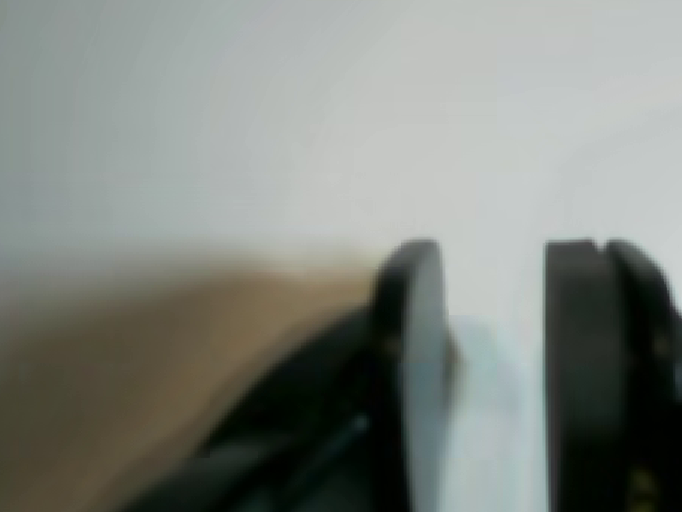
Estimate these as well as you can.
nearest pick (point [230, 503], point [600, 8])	Point [230, 503].
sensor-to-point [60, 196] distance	6 inches.
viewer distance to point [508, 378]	5 inches.
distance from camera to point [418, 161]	6 inches.
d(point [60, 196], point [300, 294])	2 inches.
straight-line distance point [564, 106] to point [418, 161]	1 inch.
